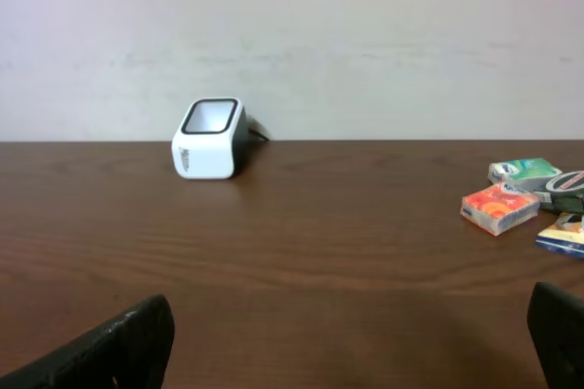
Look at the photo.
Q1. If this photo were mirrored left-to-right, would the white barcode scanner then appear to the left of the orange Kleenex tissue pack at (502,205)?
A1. no

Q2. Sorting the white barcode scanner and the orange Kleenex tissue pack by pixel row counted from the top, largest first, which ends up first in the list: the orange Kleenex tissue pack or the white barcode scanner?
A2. the orange Kleenex tissue pack

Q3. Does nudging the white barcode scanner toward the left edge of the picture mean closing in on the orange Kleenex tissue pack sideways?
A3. no

